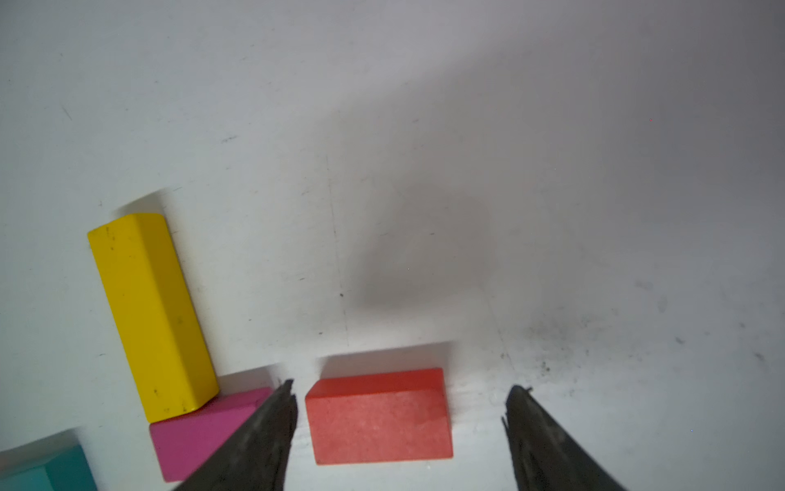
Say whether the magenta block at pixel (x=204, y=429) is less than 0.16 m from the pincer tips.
yes
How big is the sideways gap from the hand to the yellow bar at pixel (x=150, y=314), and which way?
left by 11.8 cm
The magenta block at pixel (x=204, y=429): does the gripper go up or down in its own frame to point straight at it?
down
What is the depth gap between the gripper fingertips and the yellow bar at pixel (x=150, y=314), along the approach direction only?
approx. 3.8 cm
